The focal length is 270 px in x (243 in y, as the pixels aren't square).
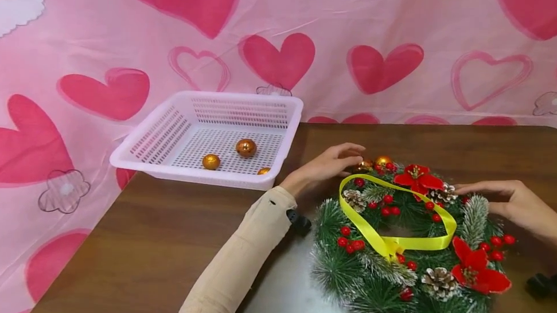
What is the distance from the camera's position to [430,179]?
438 millimetres

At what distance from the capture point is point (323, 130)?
2.217 ft

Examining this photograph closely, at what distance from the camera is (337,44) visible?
0.484 m

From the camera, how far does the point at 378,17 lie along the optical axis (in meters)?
0.428

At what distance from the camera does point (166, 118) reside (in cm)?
67.9

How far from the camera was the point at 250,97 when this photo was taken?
25.47 inches

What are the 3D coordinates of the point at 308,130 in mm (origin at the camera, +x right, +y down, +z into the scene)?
(79, -77, 688)

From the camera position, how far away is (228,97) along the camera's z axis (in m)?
0.669

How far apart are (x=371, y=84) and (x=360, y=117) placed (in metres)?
0.113

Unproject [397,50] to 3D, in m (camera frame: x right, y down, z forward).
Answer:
(0.231, -0.229, 0.481)

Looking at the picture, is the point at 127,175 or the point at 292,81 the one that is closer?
the point at 292,81

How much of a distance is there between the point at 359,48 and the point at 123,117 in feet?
1.790

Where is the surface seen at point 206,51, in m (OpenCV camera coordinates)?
(-0.156, -0.258, 0.597)

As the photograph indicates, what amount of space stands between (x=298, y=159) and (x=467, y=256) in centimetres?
37.4

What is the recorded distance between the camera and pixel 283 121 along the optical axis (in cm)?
66.3

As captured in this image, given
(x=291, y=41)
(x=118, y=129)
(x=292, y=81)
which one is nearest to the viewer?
(x=291, y=41)

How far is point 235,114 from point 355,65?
33.2 centimetres

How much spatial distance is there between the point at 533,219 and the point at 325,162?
32.2cm

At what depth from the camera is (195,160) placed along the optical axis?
657 millimetres

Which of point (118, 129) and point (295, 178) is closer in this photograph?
point (295, 178)

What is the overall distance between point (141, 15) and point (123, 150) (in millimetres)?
292

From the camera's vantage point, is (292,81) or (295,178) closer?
(295,178)

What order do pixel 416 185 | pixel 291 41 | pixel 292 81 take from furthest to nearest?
pixel 292 81, pixel 291 41, pixel 416 185
